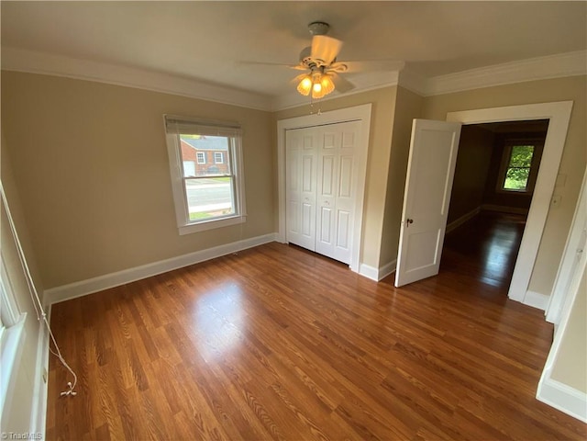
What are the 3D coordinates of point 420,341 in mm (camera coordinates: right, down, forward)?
(1078, 1023, 2047)

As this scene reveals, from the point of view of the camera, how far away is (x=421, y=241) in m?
2.88

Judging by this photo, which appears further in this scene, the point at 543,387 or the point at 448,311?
the point at 448,311

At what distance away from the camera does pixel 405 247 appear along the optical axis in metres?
2.77

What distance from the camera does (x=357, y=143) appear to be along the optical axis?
2.96 meters

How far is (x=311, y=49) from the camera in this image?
1.53 m

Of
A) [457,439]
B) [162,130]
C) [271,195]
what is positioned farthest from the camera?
[271,195]

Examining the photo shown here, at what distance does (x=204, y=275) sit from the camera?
3.15 metres

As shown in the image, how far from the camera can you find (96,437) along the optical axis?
1.33m

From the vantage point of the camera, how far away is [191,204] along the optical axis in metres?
3.35

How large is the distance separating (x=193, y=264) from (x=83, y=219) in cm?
136

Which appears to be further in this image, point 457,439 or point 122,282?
point 122,282

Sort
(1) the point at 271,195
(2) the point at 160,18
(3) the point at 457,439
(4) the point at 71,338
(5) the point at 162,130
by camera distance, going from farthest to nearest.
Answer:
(1) the point at 271,195 → (5) the point at 162,130 → (4) the point at 71,338 → (2) the point at 160,18 → (3) the point at 457,439

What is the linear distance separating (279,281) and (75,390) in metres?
1.93

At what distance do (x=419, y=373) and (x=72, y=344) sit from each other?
2729 millimetres

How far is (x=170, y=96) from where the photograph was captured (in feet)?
9.39

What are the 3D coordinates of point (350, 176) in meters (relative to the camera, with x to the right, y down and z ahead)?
(0.74, -0.57, 3.13)

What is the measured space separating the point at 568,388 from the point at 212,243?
12.1ft

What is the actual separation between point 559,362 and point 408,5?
2.35m

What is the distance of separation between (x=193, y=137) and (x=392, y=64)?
244cm

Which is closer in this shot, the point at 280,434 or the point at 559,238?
the point at 280,434

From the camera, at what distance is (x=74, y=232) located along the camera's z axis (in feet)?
8.29

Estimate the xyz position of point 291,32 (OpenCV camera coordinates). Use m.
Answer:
(-0.02, -1.36, 1.75)
